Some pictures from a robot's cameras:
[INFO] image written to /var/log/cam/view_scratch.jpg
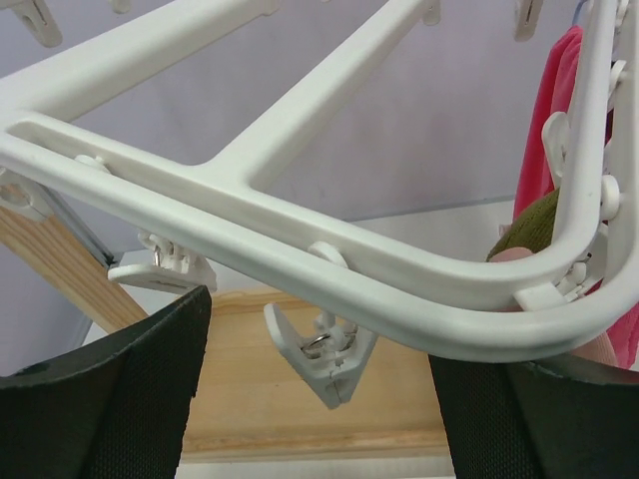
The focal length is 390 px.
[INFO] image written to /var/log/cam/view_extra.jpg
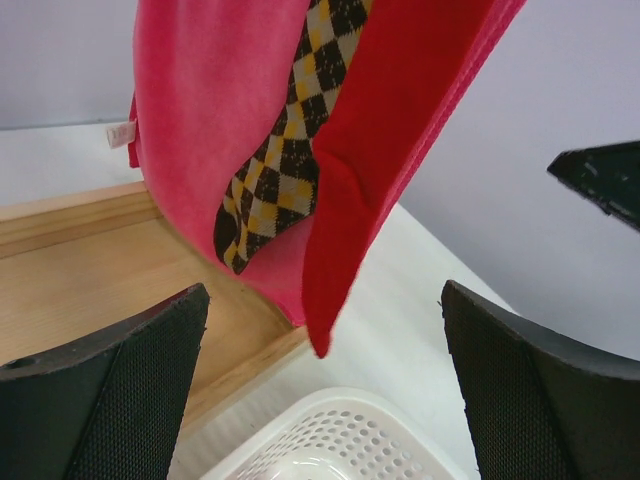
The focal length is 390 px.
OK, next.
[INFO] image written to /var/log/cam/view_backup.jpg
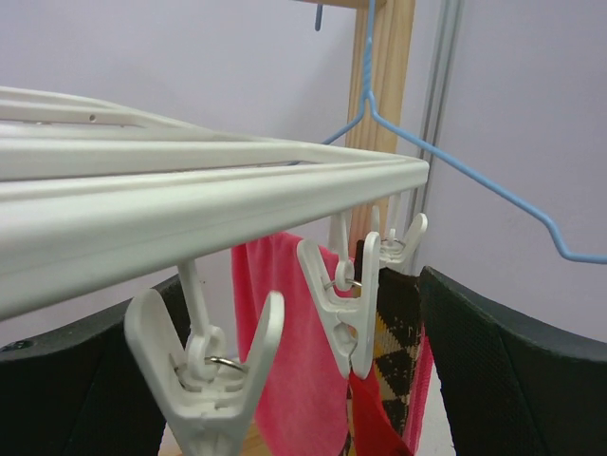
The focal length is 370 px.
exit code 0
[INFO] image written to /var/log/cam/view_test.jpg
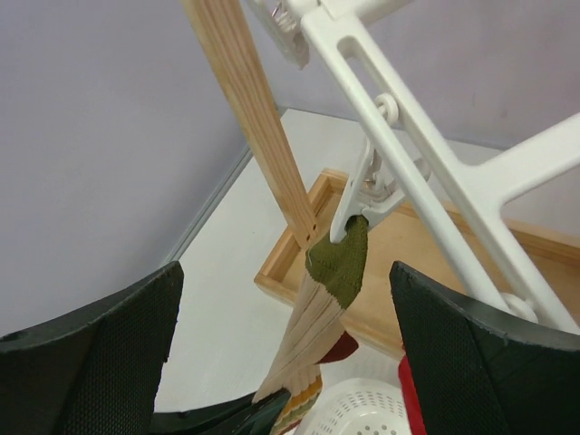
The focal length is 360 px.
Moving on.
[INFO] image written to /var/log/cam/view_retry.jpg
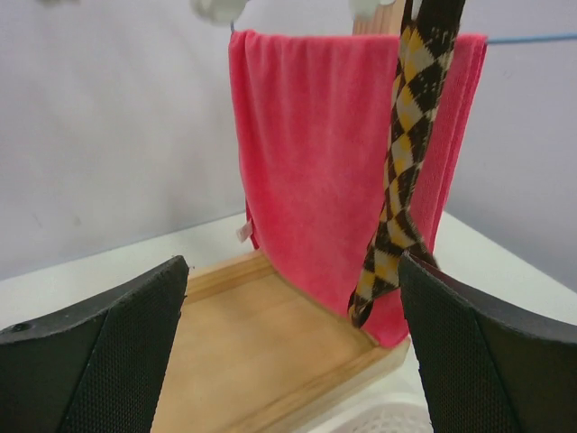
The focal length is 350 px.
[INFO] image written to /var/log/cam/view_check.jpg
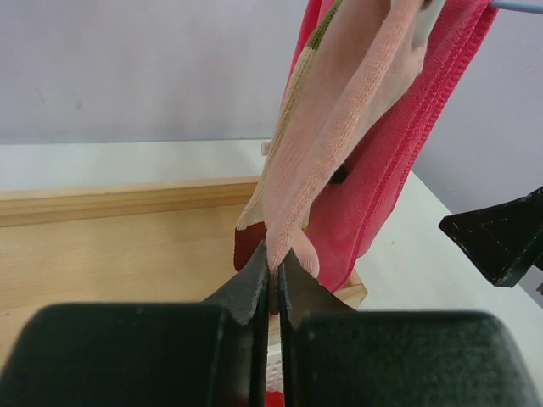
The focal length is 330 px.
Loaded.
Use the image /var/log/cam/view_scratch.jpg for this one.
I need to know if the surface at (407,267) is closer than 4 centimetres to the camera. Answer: No
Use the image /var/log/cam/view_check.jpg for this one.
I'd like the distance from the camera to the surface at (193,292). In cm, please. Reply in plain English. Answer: 41.8 centimetres.
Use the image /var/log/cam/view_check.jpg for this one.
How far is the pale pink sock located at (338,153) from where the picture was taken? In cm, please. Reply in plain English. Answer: 10.9 centimetres.
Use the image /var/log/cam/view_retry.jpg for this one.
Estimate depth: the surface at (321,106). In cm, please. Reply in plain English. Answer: The depth is 33.8 centimetres.
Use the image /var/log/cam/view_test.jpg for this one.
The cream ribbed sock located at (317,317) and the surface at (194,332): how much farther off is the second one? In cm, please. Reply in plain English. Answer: by 35.1 centimetres
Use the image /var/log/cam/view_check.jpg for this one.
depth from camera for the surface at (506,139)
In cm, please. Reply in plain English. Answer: The surface at (506,139) sits about 62.4 centimetres away.
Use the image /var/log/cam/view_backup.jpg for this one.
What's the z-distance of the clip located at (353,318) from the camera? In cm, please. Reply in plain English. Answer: Estimated at 14.3 centimetres.
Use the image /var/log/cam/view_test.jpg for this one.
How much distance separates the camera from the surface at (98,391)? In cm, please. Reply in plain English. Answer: Maybe 8.3 centimetres.
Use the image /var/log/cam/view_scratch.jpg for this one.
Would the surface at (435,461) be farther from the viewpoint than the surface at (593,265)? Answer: Yes
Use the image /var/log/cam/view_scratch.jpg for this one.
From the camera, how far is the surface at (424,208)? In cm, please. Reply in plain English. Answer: Looks like 72.6 centimetres.
